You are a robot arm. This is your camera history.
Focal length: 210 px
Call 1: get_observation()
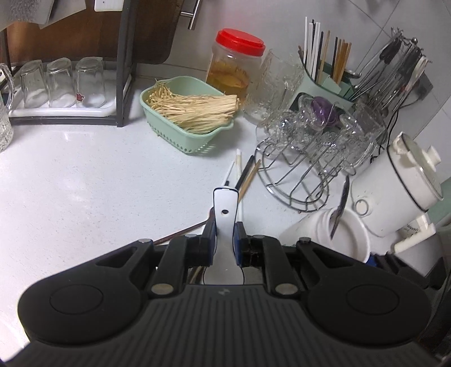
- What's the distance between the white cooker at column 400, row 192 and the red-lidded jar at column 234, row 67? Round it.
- 15 in
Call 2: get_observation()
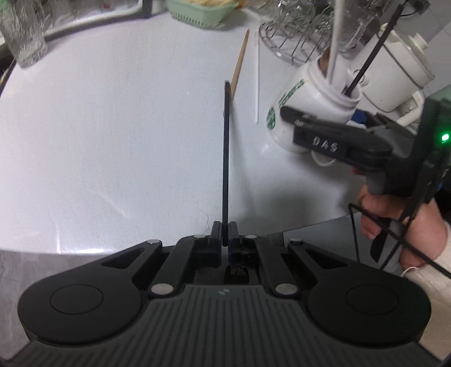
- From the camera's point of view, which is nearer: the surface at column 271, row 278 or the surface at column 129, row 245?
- the surface at column 271, row 278
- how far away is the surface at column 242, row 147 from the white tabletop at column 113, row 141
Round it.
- 7 in
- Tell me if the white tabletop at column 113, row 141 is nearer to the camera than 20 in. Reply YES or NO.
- YES
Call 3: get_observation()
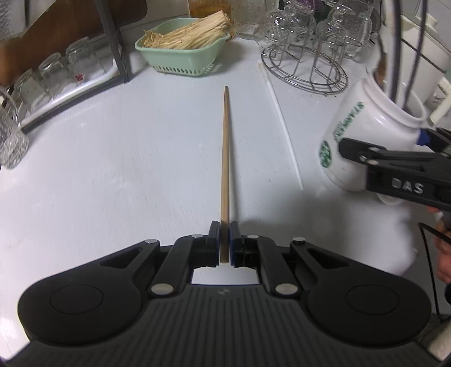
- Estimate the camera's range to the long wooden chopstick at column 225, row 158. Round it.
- 9 in
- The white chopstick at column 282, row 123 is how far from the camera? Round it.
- 10 in
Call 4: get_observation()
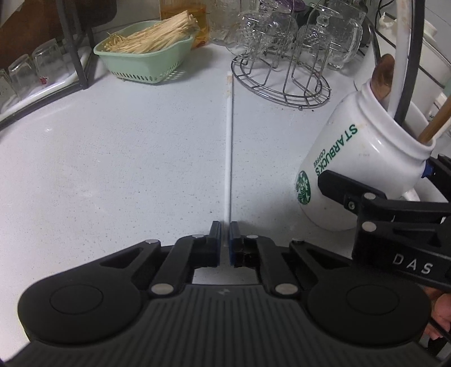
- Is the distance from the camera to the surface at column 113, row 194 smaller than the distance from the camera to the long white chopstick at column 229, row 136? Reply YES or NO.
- YES
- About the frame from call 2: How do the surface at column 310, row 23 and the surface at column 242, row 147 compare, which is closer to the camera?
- the surface at column 242, row 147
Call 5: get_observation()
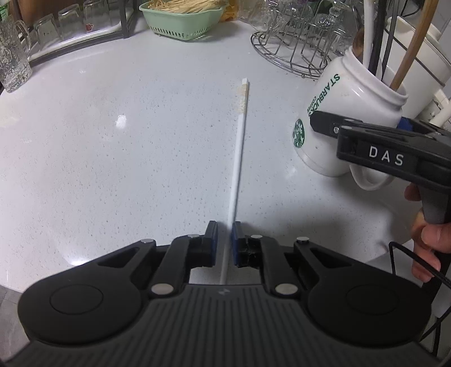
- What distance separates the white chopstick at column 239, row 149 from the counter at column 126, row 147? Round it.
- 5 in
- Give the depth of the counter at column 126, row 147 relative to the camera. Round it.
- 8 in
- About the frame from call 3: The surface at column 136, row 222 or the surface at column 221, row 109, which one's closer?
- the surface at column 136, row 222
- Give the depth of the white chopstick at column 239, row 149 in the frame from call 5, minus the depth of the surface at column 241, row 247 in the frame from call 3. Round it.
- 4 in
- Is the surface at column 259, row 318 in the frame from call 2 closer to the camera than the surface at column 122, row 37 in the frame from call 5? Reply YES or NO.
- YES
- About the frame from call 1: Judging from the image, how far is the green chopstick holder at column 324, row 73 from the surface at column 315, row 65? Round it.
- 3 in
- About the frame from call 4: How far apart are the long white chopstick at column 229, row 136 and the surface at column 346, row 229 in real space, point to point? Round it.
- 6 in
